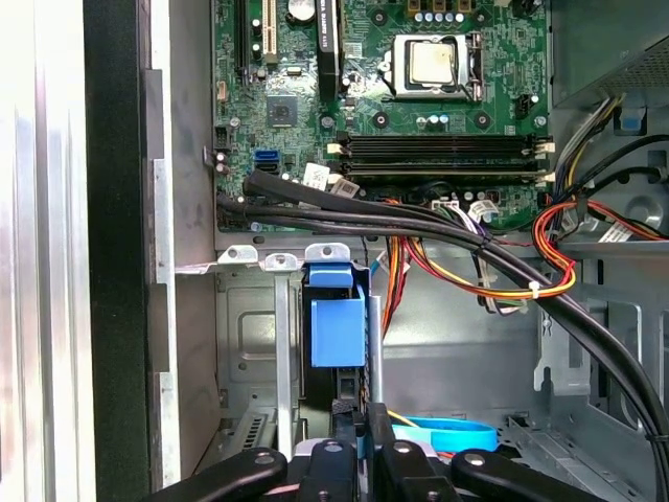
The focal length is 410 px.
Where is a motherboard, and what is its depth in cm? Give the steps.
Location: (400, 96)
Edge pixels: (214, 113), (547, 113)
Size in pixels = 547 - 214 = 333 px
Real size ~ 24.3 cm
Depth = focal length * real size / size in pixels = 410 * 24.3 / 333 = 29.9 cm
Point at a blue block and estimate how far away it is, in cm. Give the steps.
Location: (338, 319)
Edge pixels: (337, 301), (339, 366)
Size in pixels = sqrt((339 - 337)**2 + (366 - 301)**2) = 65 px
Real size ~ 2.5 cm
Depth = focal length * real size / size in pixels = 410 * 2.5 / 65 = 15.8 cm
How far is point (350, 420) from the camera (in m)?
0.159
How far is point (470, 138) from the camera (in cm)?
29.4
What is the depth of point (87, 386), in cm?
31.0
